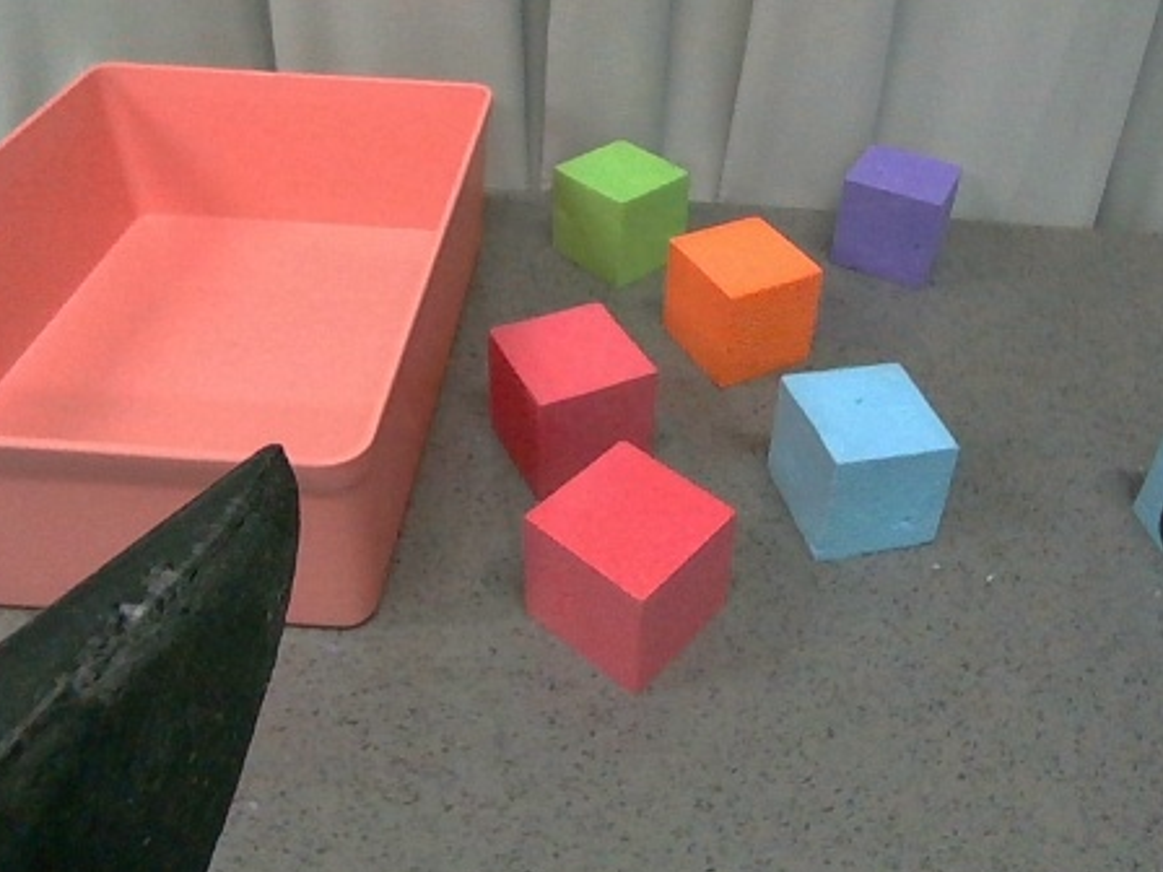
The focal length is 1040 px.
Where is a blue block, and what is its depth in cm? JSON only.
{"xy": [863, 458], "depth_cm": 43.3}
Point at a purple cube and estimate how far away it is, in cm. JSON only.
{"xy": [896, 193], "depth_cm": 62.9}
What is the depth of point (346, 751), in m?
0.374
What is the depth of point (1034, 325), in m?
0.629
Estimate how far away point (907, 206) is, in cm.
63.0
